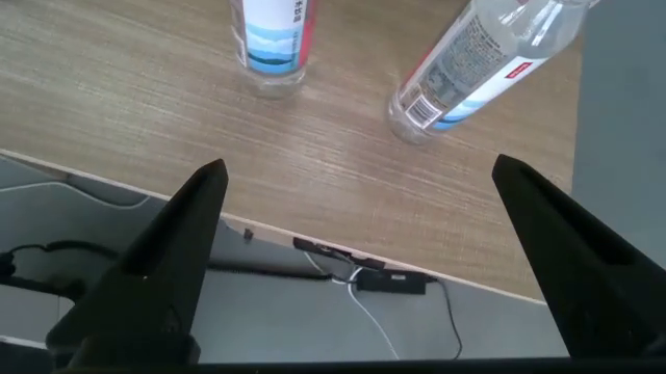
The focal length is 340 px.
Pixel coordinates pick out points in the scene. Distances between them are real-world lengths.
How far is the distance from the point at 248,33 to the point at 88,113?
0.161 meters

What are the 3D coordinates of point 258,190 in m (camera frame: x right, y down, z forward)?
(-0.064, 0.006, 0.289)

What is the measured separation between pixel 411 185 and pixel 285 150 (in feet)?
0.396

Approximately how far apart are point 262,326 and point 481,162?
806mm

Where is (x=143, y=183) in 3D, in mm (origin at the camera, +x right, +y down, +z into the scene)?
(-155, 0, 272)

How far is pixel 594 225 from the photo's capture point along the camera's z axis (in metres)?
0.085

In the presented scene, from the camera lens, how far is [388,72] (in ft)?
1.114

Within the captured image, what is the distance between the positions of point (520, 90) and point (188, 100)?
1.108 feet

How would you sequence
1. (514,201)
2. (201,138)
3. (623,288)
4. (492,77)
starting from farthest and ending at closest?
(201,138) > (492,77) > (514,201) > (623,288)

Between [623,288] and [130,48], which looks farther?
[130,48]

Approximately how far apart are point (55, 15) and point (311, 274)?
82.0 cm

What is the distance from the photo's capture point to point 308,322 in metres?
0.955

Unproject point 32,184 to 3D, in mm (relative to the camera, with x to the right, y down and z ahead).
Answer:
(-799, 3, 883)

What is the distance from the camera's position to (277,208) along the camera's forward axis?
288 mm

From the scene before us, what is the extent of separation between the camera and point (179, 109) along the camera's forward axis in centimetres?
28.9

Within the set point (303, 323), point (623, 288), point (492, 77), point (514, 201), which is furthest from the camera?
point (303, 323)

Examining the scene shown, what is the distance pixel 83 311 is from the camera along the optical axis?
0.218 feet

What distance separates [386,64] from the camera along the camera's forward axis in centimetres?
34.1

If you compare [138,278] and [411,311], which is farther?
[411,311]

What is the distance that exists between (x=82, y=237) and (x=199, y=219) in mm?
1007

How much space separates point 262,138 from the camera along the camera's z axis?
299mm

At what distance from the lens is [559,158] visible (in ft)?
1.179

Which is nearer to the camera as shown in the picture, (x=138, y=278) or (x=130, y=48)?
(x=138, y=278)
